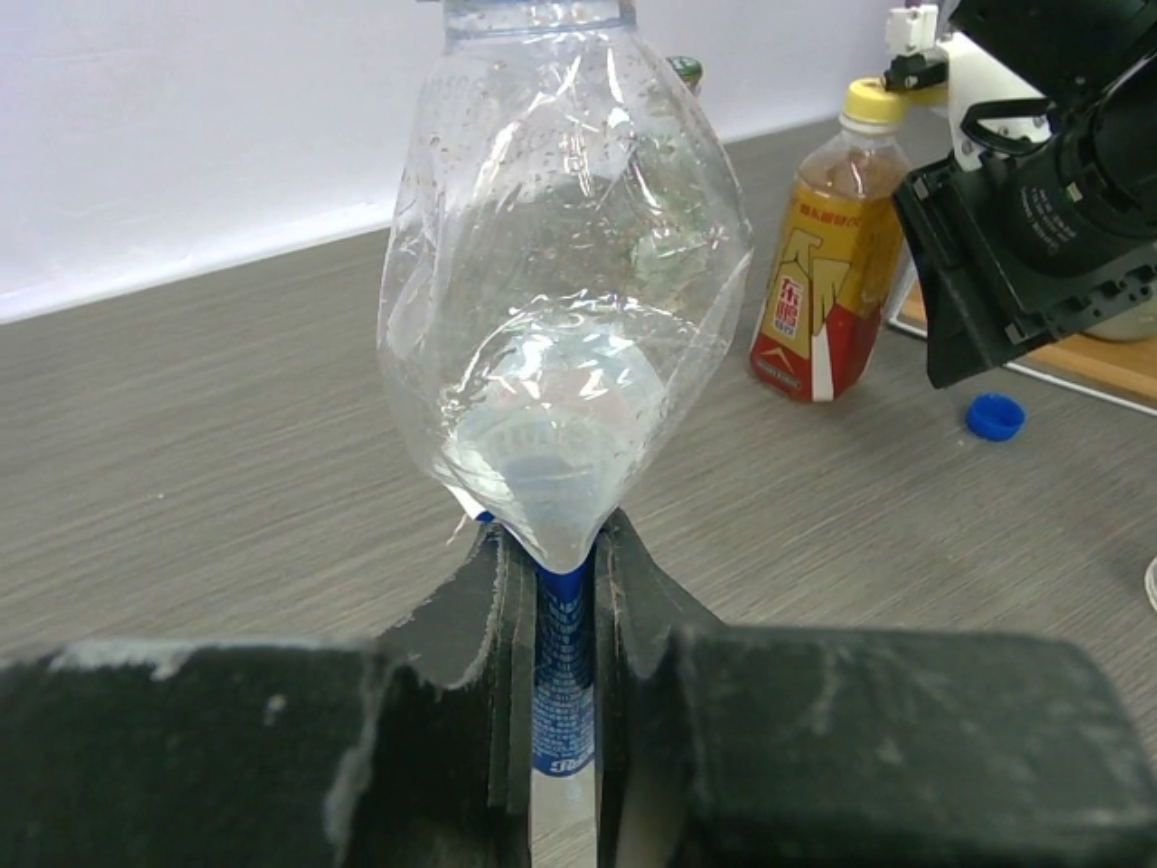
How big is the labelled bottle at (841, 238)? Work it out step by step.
Real span ~ 18.2 cm
Opposite edges: (801, 401), (880, 83)
Span in the image = sqrt((880 - 801)**2 + (401 - 83)**2) = 328 px
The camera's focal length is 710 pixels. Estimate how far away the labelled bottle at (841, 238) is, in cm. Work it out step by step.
Depth = focal length * real span / span in the image = 710 * 18.2 / 328 = 39.4 cm
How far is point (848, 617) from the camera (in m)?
0.351
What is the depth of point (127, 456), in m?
0.424
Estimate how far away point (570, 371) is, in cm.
10.2
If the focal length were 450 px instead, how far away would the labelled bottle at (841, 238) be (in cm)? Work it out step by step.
Depth = focal length * real span / span in the image = 450 * 18.2 / 328 = 25.0 cm
